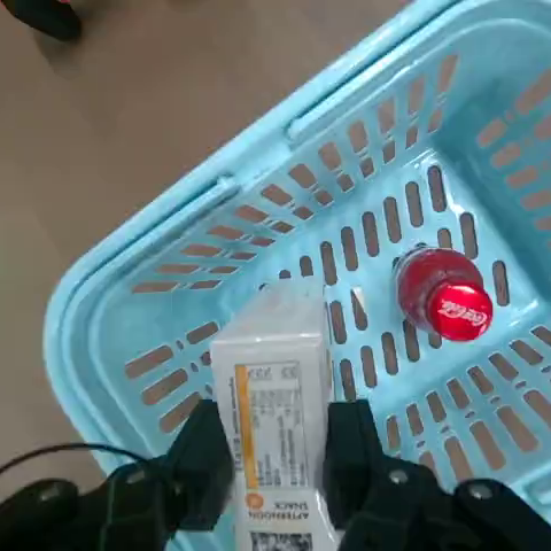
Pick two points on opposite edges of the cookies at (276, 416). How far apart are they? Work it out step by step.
True span ~ 3.0 cm
Endpoints: (220, 419), (326, 414)
Span in pixels = sqrt((326 - 220)**2 + (419 - 414)**2) = 106 px
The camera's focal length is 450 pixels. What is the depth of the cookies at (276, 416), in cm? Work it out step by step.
Distance = focal length * true span / span in pixels = 450 * 3.0 / 106 = 12.7 cm
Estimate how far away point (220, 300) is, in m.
0.396
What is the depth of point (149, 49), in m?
0.395
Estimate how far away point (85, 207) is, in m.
0.417
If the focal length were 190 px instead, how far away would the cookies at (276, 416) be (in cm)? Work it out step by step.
Distance = focal length * true span / span in pixels = 190 * 3.0 / 106 = 5.4 cm
